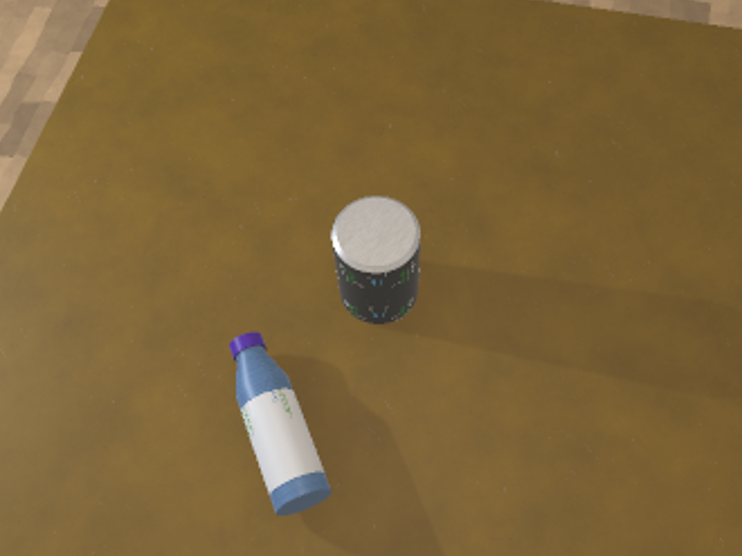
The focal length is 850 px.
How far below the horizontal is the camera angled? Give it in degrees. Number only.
63
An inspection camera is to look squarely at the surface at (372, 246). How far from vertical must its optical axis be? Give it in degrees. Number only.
0
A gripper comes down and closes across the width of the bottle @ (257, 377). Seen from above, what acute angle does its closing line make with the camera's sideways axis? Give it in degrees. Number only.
18
